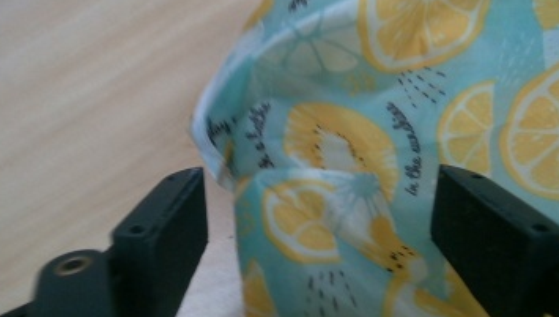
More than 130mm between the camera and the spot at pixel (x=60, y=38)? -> yep
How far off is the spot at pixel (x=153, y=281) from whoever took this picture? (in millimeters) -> About 69mm from the camera.
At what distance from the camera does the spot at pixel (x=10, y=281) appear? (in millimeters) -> It's 158mm away.
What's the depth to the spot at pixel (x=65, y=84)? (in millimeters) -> That's 193mm.
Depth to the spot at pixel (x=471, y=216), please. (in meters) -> The camera is 0.081m from the spot at pixel (x=471, y=216).
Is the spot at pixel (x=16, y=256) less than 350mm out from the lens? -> yep
